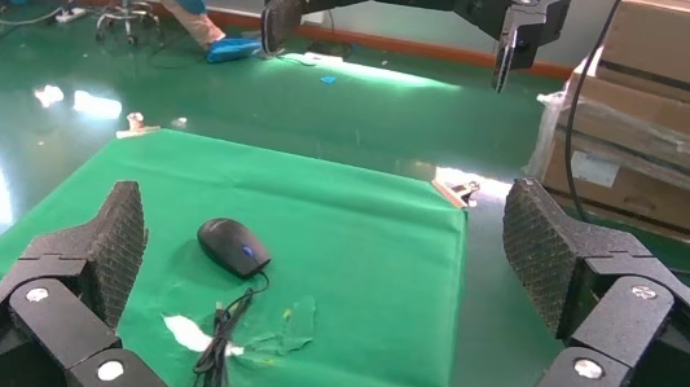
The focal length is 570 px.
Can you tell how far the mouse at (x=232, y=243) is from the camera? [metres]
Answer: Approximately 0.742 metres
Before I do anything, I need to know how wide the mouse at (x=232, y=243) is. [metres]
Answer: Approximately 0.062 metres
